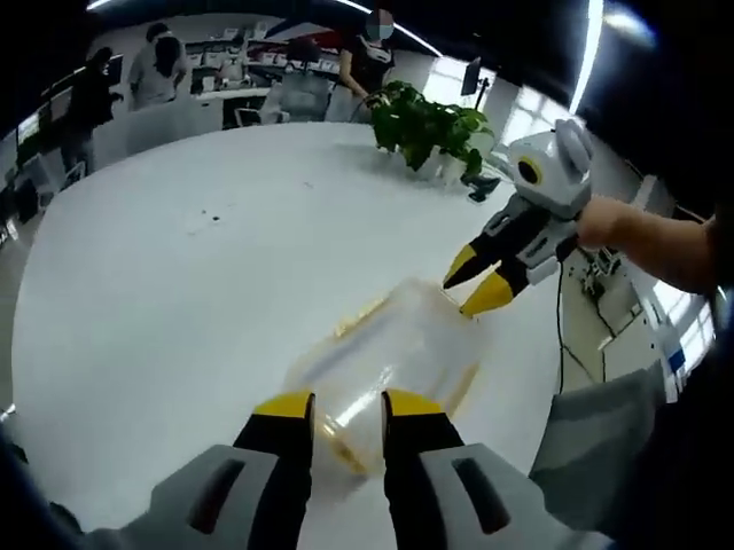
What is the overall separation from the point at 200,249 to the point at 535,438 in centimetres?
52.5

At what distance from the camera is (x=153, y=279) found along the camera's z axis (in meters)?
0.238

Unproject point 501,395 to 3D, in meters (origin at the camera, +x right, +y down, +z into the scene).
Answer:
(0.176, 0.147, 0.240)

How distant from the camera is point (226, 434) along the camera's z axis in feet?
0.515

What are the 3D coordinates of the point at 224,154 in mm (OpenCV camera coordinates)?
(-377, -343, 533)

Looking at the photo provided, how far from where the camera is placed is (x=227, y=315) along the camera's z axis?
239 mm

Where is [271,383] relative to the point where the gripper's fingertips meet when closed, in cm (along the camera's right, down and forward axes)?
(-8.2, 4.9, 8.0)

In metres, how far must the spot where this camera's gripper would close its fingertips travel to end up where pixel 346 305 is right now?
0.165

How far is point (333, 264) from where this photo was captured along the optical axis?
12.98 inches

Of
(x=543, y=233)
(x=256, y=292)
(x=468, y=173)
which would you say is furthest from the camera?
(x=468, y=173)

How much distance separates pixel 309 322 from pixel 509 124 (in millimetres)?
5229

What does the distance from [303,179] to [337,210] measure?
5.47 inches

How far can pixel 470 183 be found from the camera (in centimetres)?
74.1

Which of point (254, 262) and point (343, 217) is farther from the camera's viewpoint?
point (343, 217)

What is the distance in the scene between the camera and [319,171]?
0.535 meters

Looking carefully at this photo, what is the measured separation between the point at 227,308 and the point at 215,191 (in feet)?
0.948

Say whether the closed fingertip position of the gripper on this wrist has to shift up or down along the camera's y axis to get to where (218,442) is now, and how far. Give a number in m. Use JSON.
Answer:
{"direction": "down", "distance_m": 0.094}

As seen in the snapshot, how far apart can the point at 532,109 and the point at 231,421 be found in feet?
18.069

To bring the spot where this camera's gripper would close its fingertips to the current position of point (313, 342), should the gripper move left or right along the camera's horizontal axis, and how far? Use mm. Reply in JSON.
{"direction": "left", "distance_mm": 46}

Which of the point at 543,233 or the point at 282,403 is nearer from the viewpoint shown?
the point at 282,403

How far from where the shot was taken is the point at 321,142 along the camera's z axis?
71.1 cm

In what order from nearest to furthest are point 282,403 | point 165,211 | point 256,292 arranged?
point 282,403
point 256,292
point 165,211

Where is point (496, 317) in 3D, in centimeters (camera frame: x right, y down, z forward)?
(21.2, 6.3, 33.4)

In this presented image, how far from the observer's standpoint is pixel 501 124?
342.5 cm

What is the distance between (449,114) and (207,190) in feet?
2.027

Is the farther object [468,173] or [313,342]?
[468,173]

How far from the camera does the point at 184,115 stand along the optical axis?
0.561m
